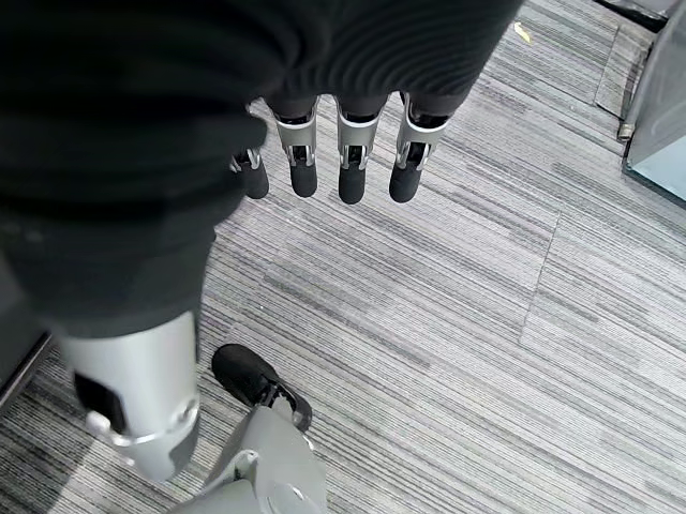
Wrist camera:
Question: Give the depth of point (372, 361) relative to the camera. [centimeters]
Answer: 55.9 centimeters.

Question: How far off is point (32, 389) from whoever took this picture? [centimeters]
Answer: 48.8 centimeters.

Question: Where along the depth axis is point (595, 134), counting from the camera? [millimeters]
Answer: 746 millimeters.

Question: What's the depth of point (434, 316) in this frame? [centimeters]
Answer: 59.2 centimeters.

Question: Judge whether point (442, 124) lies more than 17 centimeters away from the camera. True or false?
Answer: False.

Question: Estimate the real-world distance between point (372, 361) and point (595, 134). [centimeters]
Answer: 71.4 centimeters.

